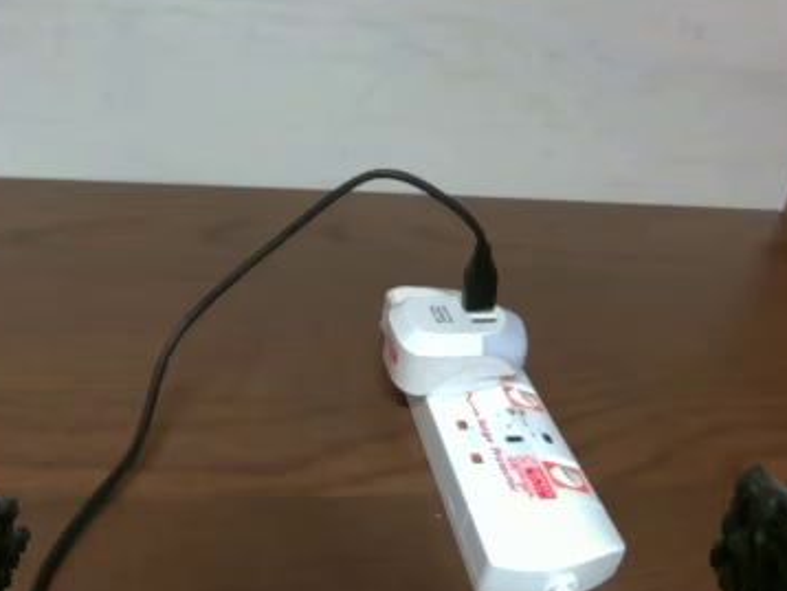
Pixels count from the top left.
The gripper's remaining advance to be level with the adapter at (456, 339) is 23 cm.
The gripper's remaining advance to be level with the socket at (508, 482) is 17 cm.
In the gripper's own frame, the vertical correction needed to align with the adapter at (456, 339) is 9 cm down.
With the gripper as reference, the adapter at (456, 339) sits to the right.
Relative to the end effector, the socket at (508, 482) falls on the right.
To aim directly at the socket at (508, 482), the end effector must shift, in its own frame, down.
